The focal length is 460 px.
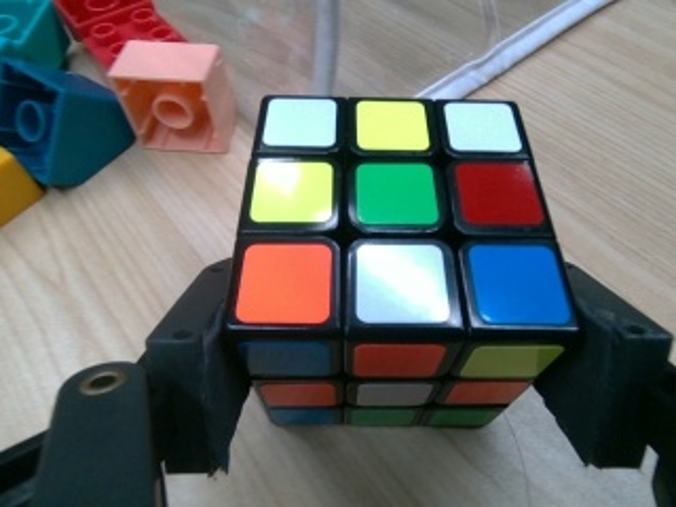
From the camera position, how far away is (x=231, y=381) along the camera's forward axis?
73mm

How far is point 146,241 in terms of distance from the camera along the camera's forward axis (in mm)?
148

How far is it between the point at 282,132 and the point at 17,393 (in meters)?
0.102

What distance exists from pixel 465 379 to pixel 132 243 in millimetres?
115

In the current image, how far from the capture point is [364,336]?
0.211ft

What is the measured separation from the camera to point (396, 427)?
0.115 meters

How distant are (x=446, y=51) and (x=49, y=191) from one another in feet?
0.550

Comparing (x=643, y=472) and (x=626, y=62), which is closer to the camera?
(x=643, y=472)

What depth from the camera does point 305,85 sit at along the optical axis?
19.0 centimetres

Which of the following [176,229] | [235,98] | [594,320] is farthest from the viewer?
[235,98]

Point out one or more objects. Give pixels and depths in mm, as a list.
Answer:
- puzzle cube [398,248]: 72 mm

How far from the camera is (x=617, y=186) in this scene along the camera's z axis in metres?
0.159

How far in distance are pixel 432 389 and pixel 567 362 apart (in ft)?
0.074

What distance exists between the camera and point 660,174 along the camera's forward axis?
16.2 cm

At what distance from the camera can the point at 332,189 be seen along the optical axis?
7.8cm

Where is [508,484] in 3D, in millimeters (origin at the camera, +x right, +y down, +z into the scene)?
(41, 55, 108)

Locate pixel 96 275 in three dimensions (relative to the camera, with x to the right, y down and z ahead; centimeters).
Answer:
(-7.4, 0.7, 14.1)

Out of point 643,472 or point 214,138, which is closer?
point 643,472
